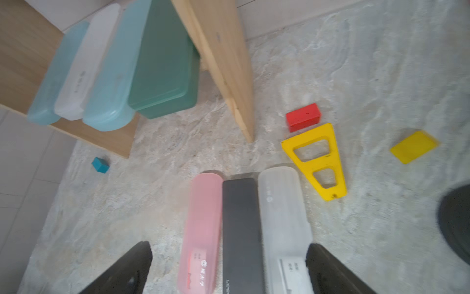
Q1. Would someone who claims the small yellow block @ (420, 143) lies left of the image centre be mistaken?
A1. Yes.

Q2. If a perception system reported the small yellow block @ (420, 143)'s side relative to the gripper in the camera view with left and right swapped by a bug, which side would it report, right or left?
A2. Left.

